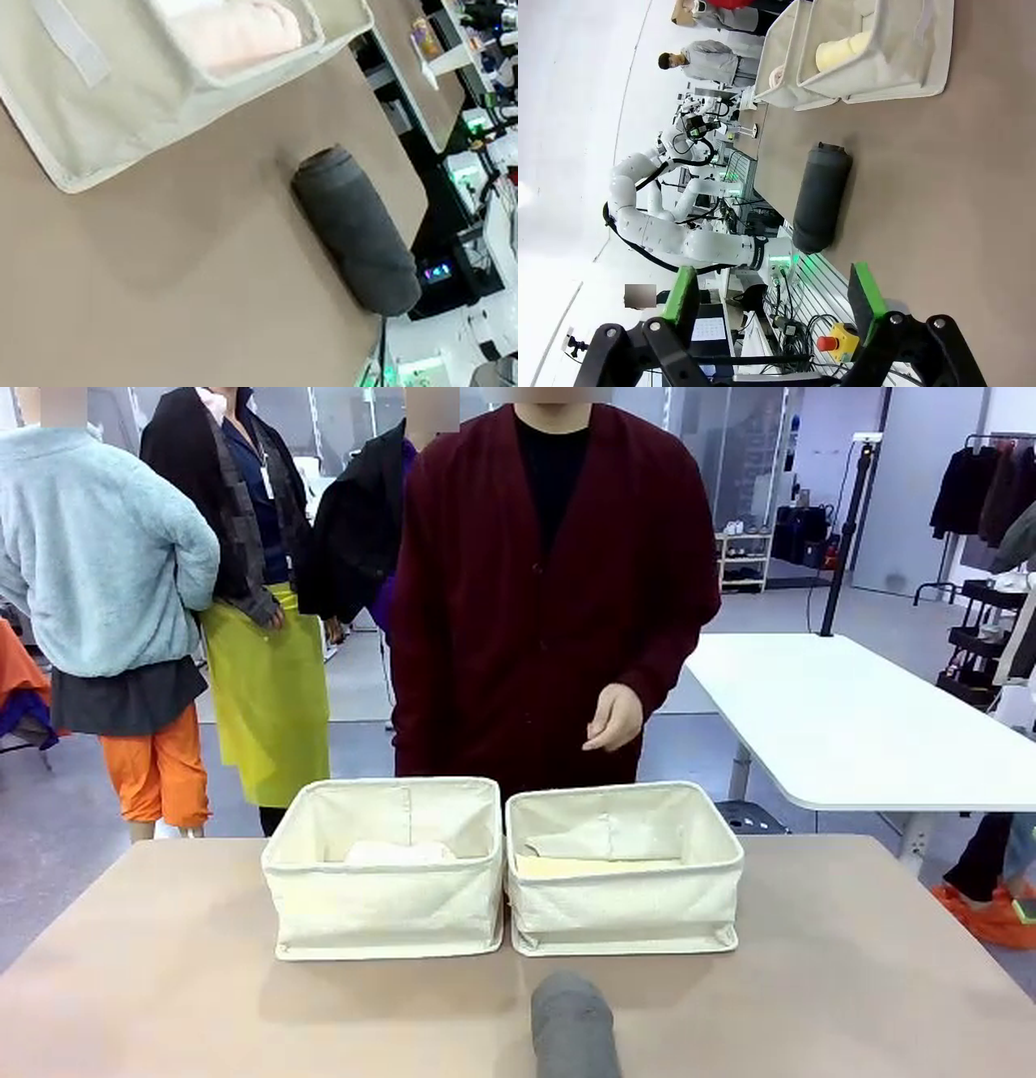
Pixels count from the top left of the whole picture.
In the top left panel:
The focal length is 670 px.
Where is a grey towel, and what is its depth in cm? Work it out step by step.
Location: (362, 229)
Opposite edges: (312, 156), (406, 313)
Apparent size = √((406 - 312)² + (313 - 156)²) = 183 px
Actual size ≈ 21.0 cm
Depth = focal length × actual size / apparent size = 670 × 21.0 / 183 = 76.9 cm
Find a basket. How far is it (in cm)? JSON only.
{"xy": [124, 0], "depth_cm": 34.9}
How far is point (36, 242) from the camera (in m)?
0.39
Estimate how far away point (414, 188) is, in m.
1.18
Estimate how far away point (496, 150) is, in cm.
211.5
